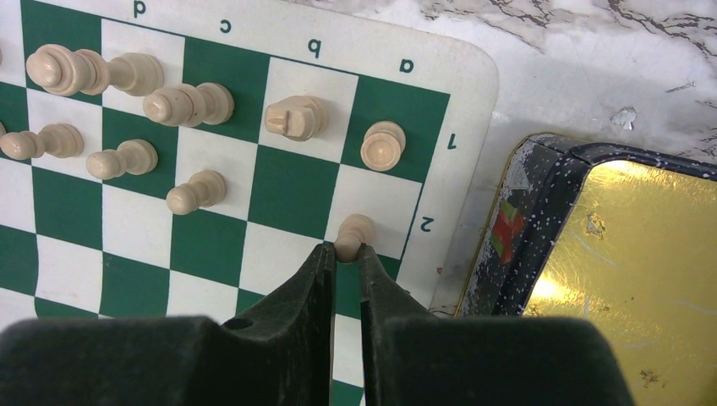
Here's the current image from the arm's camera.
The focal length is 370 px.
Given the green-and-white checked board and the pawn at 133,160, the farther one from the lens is the green-and-white checked board.
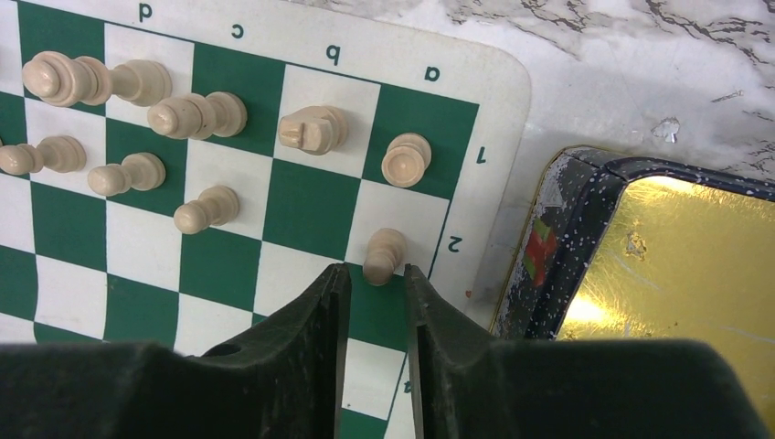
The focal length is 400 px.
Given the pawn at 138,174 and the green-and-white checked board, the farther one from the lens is the green-and-white checked board.
